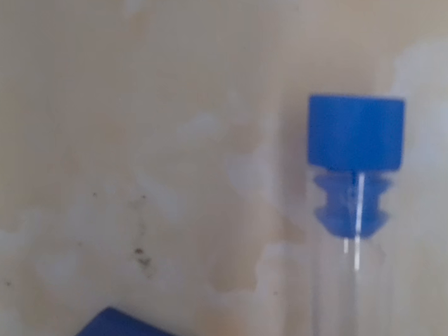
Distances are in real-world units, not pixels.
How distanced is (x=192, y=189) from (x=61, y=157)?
30 millimetres

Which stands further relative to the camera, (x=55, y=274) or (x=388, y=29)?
(x=55, y=274)

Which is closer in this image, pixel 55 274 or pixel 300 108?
pixel 300 108

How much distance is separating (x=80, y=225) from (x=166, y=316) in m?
0.027

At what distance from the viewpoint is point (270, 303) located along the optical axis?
9.1 centimetres

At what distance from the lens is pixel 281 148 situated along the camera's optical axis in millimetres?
87

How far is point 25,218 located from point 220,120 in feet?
0.171

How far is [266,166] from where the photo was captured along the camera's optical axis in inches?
3.47

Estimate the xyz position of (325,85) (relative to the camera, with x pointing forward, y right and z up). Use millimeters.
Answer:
(82, 19, 15)

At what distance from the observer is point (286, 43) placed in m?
0.084

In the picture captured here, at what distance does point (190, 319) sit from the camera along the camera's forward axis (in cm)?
10.0

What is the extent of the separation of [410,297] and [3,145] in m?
0.093

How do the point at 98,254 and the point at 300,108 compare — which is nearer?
the point at 300,108

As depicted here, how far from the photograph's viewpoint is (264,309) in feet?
0.301

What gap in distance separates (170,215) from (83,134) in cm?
2.4

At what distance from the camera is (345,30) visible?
0.079 metres

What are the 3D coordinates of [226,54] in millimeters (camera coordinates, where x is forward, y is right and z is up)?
(89, 2, 20)

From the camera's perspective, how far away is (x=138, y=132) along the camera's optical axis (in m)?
0.098

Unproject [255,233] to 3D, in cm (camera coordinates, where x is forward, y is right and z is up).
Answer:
(9.1, 0.7, -1.3)

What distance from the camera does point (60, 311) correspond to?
0.113 m

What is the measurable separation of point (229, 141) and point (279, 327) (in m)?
0.039
